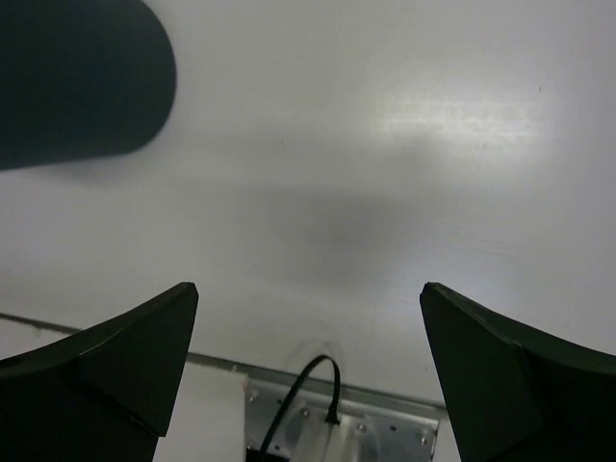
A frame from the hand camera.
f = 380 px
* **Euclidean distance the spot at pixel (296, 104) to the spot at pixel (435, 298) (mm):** 249
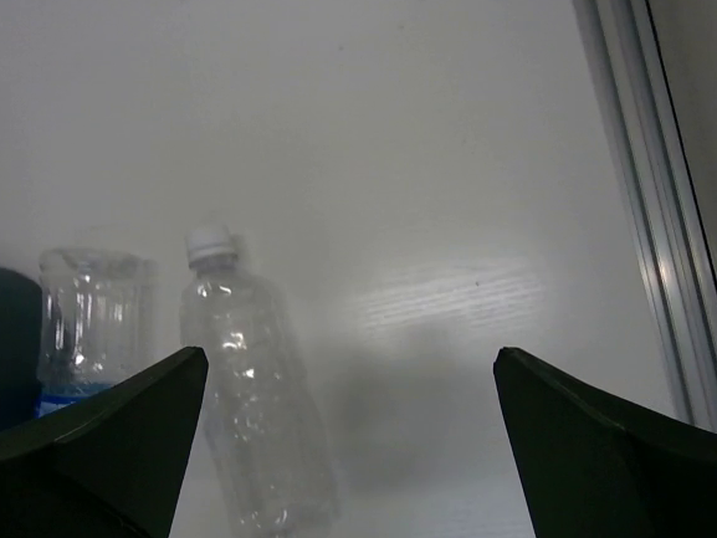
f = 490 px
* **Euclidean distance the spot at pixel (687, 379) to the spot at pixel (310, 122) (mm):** 308
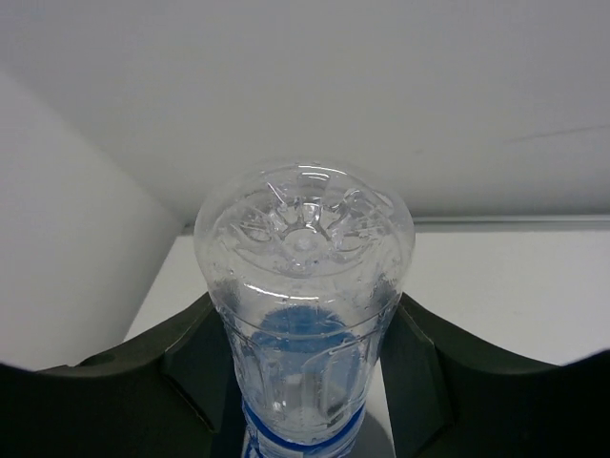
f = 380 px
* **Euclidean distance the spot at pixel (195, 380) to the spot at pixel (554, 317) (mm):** 561
